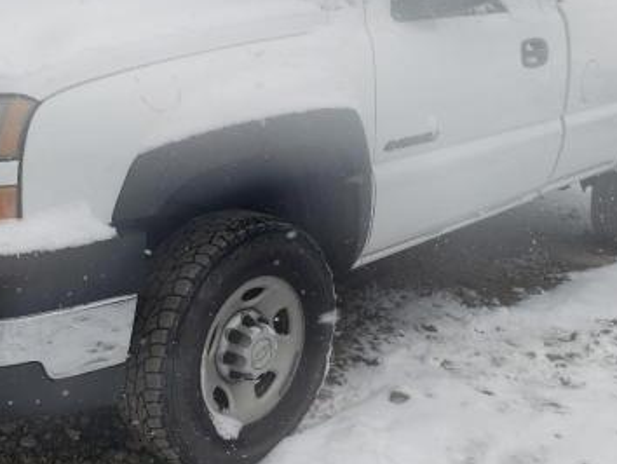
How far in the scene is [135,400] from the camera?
7.10 feet

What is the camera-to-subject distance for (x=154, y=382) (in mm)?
2126

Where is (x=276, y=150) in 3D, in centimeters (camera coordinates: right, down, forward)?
(-9, -23, 233)

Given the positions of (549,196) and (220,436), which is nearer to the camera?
(220,436)

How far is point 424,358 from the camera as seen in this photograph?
10.9ft

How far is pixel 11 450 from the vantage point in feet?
8.30

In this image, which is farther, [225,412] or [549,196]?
[549,196]

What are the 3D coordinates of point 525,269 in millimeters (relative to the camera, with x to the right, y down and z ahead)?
(1146, 193, 4543)

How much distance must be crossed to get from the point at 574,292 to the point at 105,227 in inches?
114

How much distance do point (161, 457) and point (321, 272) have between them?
28.2 inches

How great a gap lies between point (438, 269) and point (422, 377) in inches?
52.4

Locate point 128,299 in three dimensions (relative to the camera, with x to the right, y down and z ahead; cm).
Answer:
(-45, 17, 203)

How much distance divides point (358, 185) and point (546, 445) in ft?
3.33

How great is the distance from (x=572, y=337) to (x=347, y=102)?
1.70 m

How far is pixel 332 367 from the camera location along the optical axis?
320 centimetres

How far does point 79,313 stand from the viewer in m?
1.93

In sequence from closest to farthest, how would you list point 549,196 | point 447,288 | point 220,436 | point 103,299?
point 103,299 → point 220,436 → point 447,288 → point 549,196

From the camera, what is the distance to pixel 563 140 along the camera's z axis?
3.80 meters

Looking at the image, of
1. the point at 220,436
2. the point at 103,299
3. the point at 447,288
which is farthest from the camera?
the point at 447,288

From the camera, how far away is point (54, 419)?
8.90 ft

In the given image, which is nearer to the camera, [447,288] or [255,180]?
[255,180]

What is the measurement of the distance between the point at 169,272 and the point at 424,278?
233 centimetres

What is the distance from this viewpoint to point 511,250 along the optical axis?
4.85m
